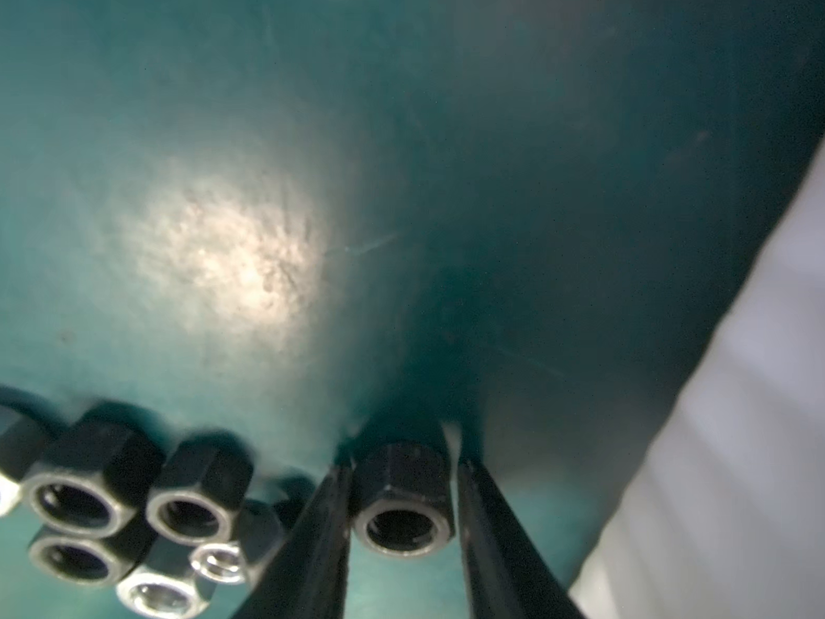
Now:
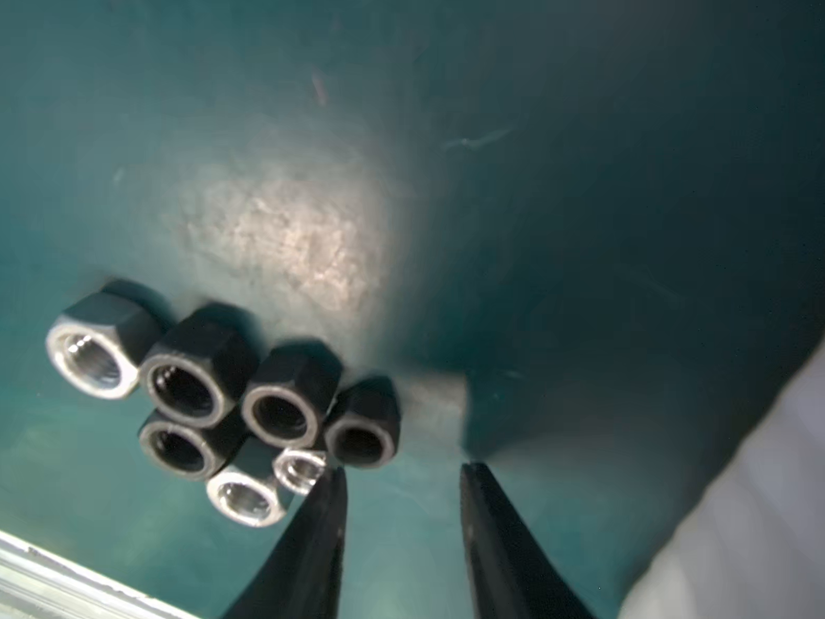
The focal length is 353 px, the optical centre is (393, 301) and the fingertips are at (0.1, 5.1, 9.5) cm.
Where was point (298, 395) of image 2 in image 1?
[205, 497]
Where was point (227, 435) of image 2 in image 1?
[132, 538]
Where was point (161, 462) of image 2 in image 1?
[58, 574]
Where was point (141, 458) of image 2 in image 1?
[34, 571]
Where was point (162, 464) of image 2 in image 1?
[60, 577]
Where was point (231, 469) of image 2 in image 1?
[142, 570]
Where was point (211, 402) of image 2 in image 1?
[107, 514]
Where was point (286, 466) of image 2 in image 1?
[205, 558]
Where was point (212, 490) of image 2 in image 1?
[123, 593]
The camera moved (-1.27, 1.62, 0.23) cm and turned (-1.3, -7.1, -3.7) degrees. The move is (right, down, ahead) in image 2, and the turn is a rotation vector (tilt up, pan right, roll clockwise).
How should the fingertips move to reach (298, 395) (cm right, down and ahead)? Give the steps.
Match in image 1: (205, 497)
Lens distortion: small, but non-square pixels can throw off triangulation
Estimated depth ≈ 8.5 cm
Right of the camera ≈ -2.3 cm
Down from the camera ≈ 2.1 cm
Offset = (right, down, depth) − fingertips = (-2.3, 2.1, 8.5) − (0.1, 5.1, 9.5) = (-2.4, -3.0, -1.0) cm
Between the fingers? no
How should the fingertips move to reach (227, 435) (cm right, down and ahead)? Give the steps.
Match in image 1: (132, 538)
Lens distortion: small, but non-square pixels can throw off triangulation
Estimated depth ≈ 10.0 cm
Right of the camera ≈ -4.7 cm
Down from the camera ≈ 3.5 cm
Offset = (right, down, depth) − fingertips = (-4.7, 3.5, 10.0) − (0.1, 5.1, 9.5) = (-4.8, -1.6, 0.5) cm
Between the fingers? maybe
